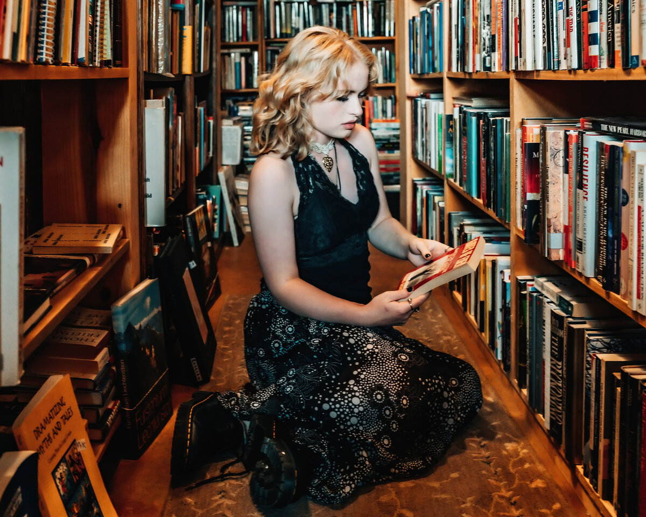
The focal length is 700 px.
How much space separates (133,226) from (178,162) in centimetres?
93

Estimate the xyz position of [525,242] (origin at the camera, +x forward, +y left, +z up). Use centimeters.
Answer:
(171, -49, 4)

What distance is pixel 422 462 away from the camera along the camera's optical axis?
1.66 meters

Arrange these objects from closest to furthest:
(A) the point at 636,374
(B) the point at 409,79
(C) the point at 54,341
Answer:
(A) the point at 636,374 → (C) the point at 54,341 → (B) the point at 409,79

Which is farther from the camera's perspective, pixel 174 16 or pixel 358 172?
pixel 174 16

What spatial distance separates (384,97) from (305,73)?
3822 mm

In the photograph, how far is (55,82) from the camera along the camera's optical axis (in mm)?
1714

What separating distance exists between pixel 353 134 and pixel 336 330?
580 mm

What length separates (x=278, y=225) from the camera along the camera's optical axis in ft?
5.48

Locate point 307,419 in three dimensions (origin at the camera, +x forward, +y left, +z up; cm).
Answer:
(164, 4, -37)

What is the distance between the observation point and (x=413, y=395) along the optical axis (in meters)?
1.64

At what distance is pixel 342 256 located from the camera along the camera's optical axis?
1821mm

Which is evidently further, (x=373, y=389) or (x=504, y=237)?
(x=504, y=237)

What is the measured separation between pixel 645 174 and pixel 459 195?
6.07 feet

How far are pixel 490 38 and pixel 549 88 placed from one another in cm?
39

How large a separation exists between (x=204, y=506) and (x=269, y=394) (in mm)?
328

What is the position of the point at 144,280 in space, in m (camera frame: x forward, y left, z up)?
(1.90, 0.48, -0.06)

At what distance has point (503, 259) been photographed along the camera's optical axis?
6.91 ft

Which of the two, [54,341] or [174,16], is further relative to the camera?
[174,16]

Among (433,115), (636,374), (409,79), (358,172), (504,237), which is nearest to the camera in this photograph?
(636,374)

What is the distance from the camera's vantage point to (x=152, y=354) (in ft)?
6.00

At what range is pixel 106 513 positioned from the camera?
4.44 feet

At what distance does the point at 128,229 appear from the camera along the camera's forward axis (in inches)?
70.5
